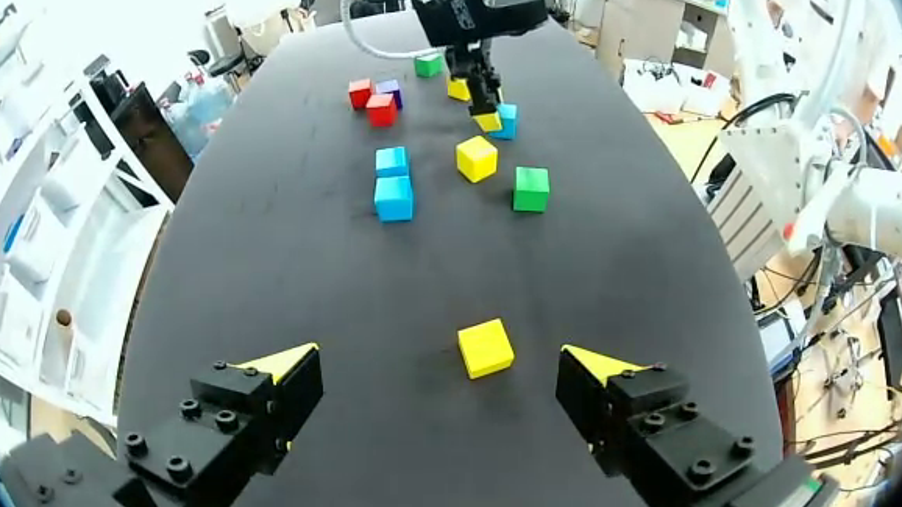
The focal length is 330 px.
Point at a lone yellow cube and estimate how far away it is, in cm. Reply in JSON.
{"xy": [486, 347], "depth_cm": 20.5}
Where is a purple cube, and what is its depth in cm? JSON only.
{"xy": [387, 89], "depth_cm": 40.2}
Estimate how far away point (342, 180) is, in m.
0.349
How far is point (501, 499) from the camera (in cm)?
16.3
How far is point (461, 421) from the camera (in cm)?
20.1
